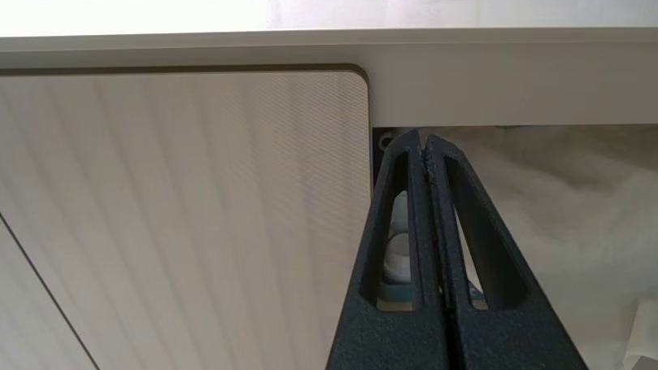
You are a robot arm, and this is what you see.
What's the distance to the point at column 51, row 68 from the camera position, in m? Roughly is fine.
Roughly 0.50 m from the viewpoint.
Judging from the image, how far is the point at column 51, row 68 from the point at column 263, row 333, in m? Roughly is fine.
0.42 m
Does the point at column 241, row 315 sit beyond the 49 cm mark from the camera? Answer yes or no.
Yes.
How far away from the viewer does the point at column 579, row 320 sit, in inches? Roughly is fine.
Maybe 30 in.
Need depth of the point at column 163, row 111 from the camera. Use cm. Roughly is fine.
51 cm.
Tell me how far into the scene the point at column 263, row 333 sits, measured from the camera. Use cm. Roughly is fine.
73 cm.
